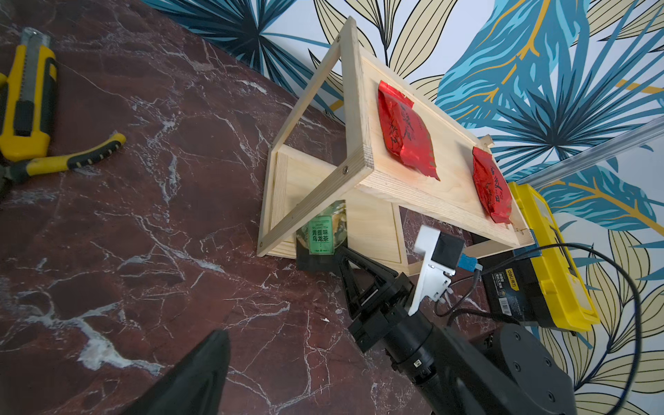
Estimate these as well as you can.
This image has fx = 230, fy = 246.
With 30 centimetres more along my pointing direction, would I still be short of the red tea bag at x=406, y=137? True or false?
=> False
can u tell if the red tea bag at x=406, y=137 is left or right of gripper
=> Right
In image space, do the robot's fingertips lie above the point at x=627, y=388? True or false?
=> True
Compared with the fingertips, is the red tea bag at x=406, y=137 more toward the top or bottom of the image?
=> Top
